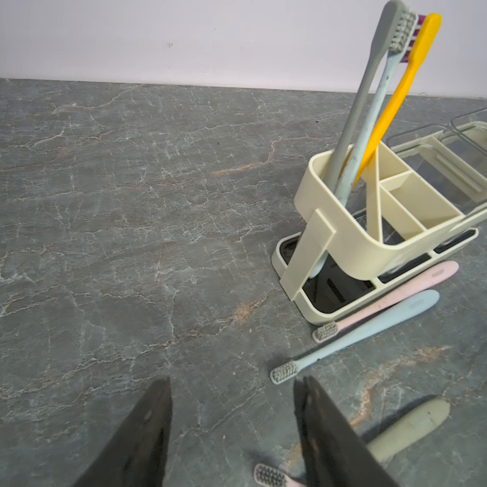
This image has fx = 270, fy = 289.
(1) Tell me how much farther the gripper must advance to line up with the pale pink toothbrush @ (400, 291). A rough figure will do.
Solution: 15 cm
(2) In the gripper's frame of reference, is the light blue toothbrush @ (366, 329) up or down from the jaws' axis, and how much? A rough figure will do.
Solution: down by 9 cm
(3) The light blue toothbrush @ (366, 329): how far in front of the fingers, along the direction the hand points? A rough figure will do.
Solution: 12 cm
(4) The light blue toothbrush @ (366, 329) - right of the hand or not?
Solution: yep
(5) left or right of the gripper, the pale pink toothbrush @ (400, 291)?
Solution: right
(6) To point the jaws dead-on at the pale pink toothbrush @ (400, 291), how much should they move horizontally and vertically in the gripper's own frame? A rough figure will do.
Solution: right by 16 cm / down by 7 cm
